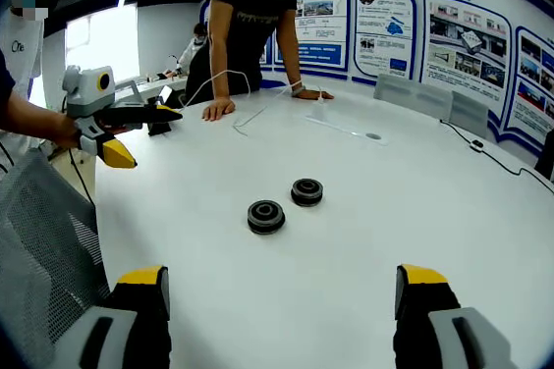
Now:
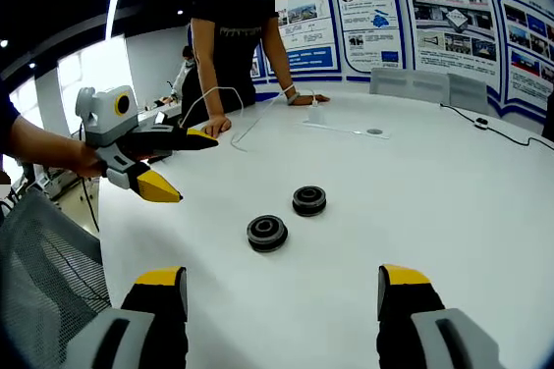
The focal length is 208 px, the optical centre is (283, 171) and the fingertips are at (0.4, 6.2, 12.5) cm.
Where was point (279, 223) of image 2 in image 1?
[278, 209]
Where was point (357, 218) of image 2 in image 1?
[350, 214]
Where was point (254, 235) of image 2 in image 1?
[254, 216]
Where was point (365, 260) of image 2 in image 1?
[361, 259]
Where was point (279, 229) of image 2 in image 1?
[278, 214]
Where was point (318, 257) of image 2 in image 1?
[312, 246]
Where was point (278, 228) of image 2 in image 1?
[277, 213]
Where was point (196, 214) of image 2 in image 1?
[195, 192]
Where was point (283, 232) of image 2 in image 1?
[281, 218]
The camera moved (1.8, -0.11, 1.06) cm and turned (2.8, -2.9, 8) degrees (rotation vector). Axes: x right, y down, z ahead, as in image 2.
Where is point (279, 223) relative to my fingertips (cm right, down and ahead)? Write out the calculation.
Match in image 1: (278, 209)
Lens distortion: small
Corrected for the turn = (278, 209) rotated by (-2.8, 2.9, -8) degrees = (295, 219)
Parallax in x = 295 − 279 = 16 px
Pixels from centre = 295 − 283 = 12 px
Depth = (focal length × move right − pixels from centre × move ahead) / parallax = (208 × 1.8 − 12 × 1.06) / 16 = (374.4 − 12.72) / 16 = 361.68 / 16 = 22.6 cm
Right of the camera = (x − centre x) × depth / focal length = (279 − 283) × 22.6 / 208 = -0.4 cm
Down from the camera = (y − centre y) × depth / focal length = (223 − 171) × 22.6 / 208 = 5.7 cm
Offset = (right, down, depth) − fingertips = (-0.4, 5.7, 22.6) − (0.4, 6.2, 12.5) = (-0.8, -0.5, 10.1) cm
Between the fingers? no
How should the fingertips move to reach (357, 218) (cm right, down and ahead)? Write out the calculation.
Match in image 1: (350, 214)
Lens distortion: small
Corrected for the turn = (350, 214) rotated by (-2.8, 2.9, -8) degrees = (369, 215)
Parallax in x = 369 − 357 = 12 px
Pixels from centre = 369 − 283 = 86 px
Depth = (focal length × move right − pixels from centre × move ahead) / parallax = (208 × 1.8 − 86 × 1.06) / 12 = (374.4 − 91.16) / 12 = 283.24 / 12 = 23.6 cm
Right of the camera ≈ 8.9 cm
Down from the camera ≈ 5.7 cm
Offset = (right, down, depth) − fingertips = (8.9, 5.7, 23.6) − (0.4, 6.2, 12.5) = (8.5, -0.5, 11.1) cm
Between the fingers? no
